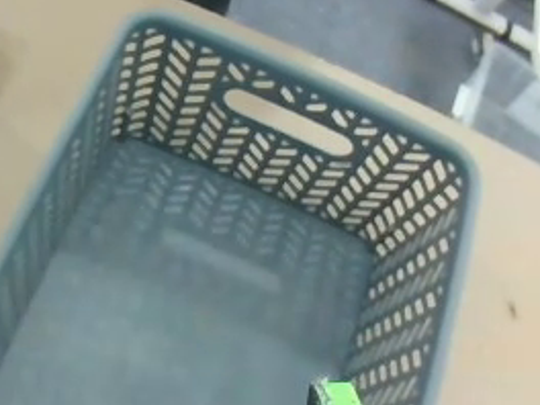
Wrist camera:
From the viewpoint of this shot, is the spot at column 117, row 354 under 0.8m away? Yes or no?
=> yes
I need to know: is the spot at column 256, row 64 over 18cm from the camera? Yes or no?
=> yes
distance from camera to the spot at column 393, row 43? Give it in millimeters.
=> 1870
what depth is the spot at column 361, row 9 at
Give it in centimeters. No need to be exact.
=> 189
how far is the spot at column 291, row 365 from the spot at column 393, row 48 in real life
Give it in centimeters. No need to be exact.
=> 151
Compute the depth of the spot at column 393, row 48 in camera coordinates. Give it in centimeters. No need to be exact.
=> 187
